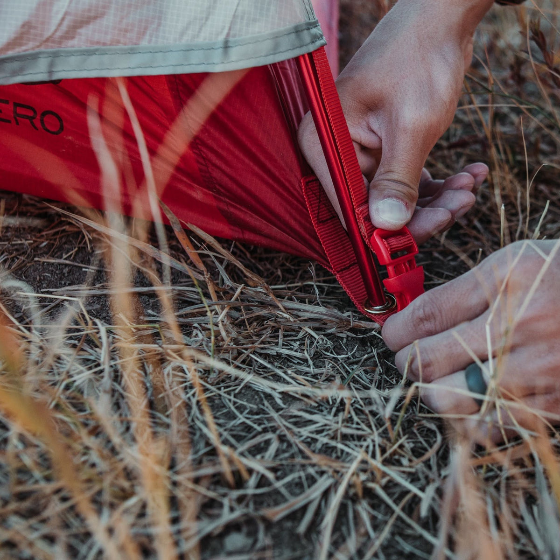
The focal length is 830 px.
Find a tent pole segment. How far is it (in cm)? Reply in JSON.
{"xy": [341, 174], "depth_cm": 44.8}
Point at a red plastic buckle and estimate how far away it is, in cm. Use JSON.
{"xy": [399, 264], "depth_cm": 45.0}
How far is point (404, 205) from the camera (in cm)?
44.8
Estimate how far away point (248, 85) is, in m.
0.46
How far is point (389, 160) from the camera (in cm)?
46.7
